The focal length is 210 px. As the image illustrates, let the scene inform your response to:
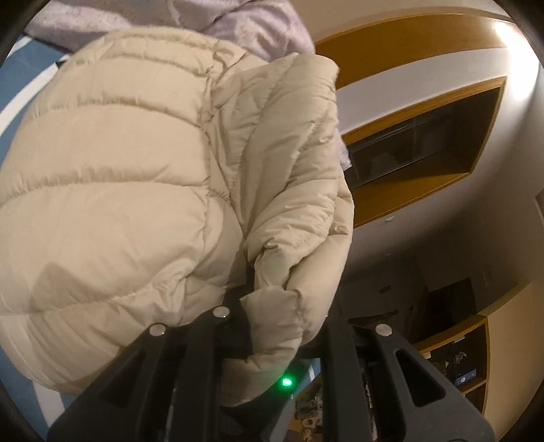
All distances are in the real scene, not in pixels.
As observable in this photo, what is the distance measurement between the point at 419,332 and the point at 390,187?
353.0 centimetres

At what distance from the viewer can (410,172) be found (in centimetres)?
138.0

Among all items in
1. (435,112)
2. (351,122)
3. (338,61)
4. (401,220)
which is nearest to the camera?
(338,61)

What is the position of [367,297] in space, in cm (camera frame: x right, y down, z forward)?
(203.3, 159.0, 386.6)

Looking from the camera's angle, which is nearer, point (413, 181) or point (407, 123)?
point (407, 123)

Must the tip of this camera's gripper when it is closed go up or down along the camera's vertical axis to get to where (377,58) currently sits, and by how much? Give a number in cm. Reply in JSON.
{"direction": "up", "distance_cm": 48.4}

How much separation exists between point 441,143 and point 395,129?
590 millimetres

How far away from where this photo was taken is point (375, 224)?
1.572 meters

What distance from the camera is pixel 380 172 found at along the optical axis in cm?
146.8

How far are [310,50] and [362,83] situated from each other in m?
0.282

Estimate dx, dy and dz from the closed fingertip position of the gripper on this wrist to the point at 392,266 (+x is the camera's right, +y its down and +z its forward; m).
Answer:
(2.530, 0.893, 3.622)

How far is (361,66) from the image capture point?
1.372 feet

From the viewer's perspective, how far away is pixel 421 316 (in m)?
3.075

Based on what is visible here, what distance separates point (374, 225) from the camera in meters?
1.604

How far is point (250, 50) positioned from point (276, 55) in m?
0.054

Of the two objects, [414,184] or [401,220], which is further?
[401,220]

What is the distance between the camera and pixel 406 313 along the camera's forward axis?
3286 millimetres

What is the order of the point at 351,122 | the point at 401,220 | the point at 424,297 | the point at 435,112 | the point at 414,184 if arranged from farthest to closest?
the point at 424,297 → the point at 401,220 → the point at 414,184 → the point at 435,112 → the point at 351,122

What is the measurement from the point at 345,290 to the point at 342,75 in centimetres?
418.0

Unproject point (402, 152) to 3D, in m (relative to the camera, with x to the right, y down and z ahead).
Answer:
(0.978, -0.513, 1.276)

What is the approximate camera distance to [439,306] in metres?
2.942

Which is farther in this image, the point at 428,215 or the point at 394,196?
the point at 428,215

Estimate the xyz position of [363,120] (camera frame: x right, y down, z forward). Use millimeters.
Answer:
(331, -359, 630)

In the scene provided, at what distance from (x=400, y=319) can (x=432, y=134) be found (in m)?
3.714

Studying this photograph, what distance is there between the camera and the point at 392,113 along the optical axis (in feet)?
1.948

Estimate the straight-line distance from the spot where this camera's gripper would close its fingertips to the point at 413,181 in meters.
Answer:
1.696
